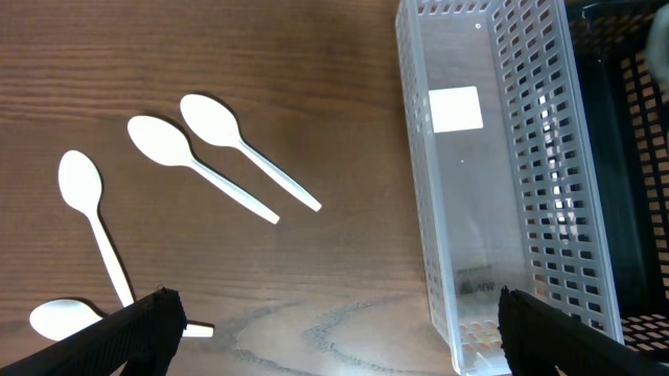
- jaw tip to the white plastic spoon at pixel (64, 314) distance: 0.343 m.
